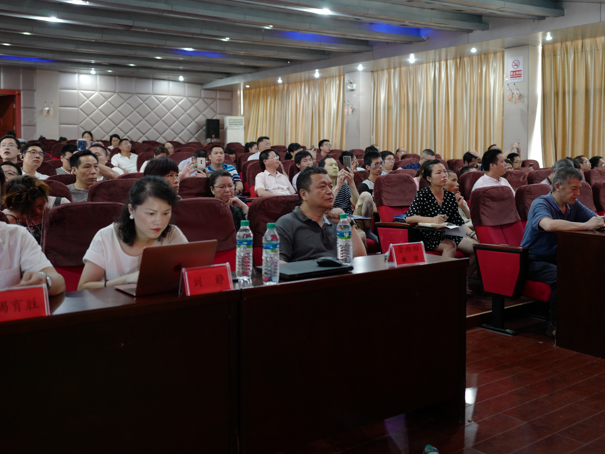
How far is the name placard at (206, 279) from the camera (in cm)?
242.4
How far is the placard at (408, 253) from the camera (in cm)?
306.2
